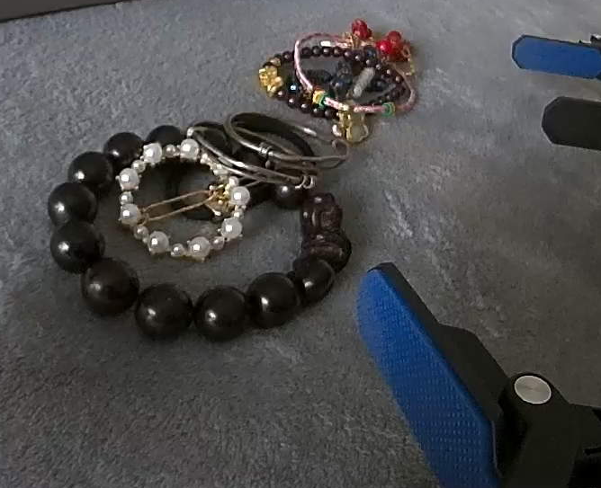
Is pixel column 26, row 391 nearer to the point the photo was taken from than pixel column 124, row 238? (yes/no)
Yes.
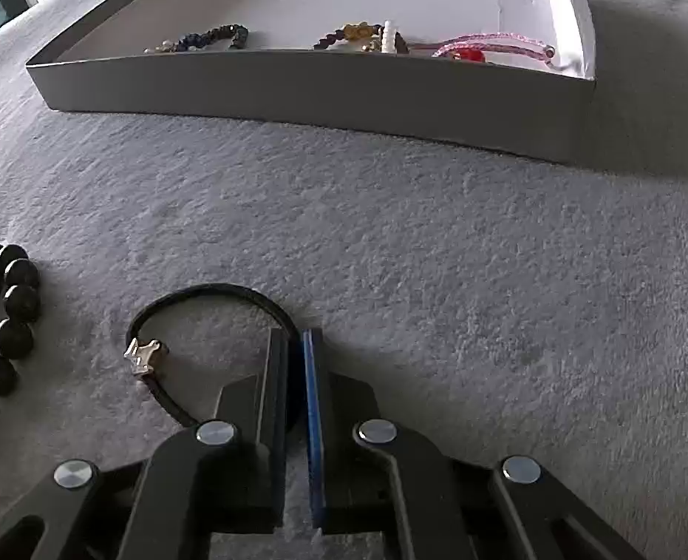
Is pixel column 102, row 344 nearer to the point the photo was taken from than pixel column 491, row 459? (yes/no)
No.
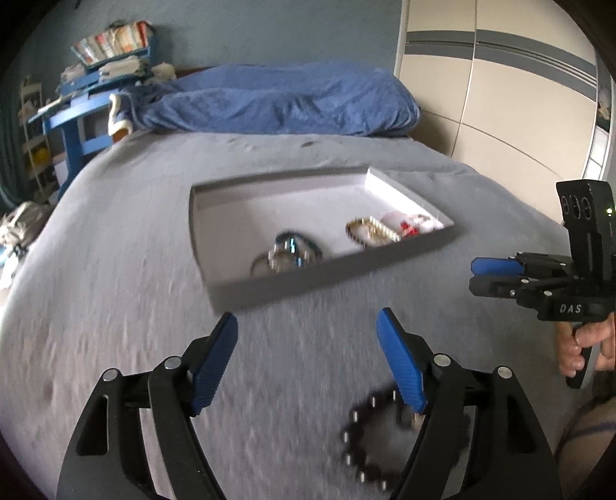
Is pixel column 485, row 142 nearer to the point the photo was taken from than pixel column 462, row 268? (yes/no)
No.
